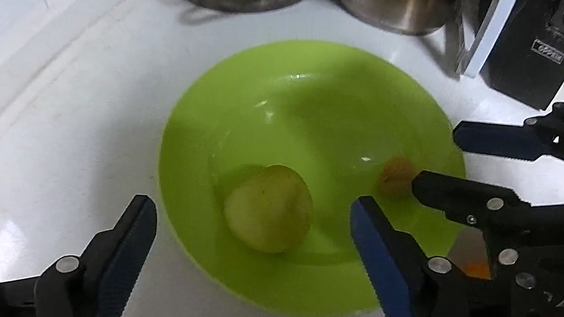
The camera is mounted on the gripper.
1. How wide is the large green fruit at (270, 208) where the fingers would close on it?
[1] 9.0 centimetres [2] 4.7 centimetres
[2] 4.7 centimetres
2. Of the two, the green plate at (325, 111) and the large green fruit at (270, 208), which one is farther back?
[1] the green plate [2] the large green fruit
[1] the green plate
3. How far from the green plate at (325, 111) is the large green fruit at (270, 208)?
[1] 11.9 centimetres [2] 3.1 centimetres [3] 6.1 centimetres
[1] 11.9 centimetres
